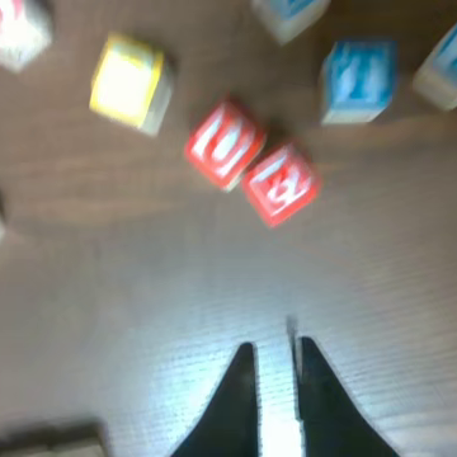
In the real world, how wide is the red-lettered cube @ (279,184)? In centimeters, please. Format: JSON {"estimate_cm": 3.5}
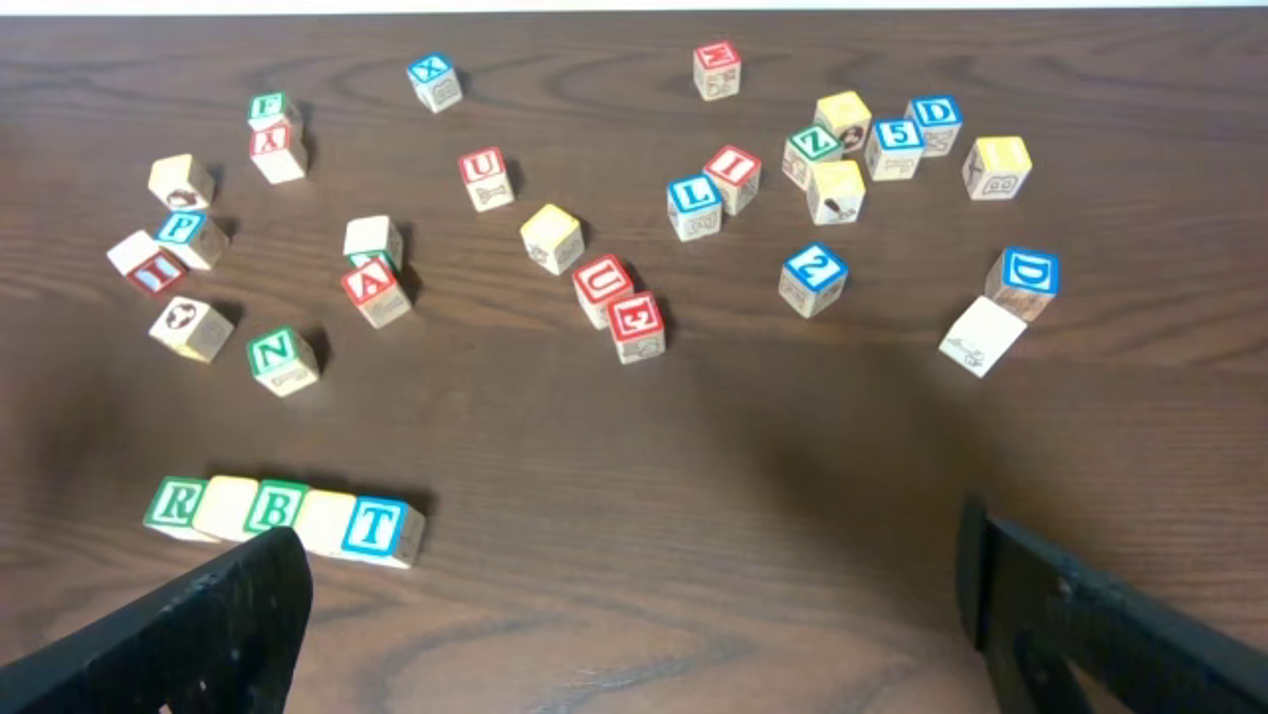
In the real world, how wide is the block @ (987,328)? In centimeters, please. Format: JSON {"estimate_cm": 3.0}
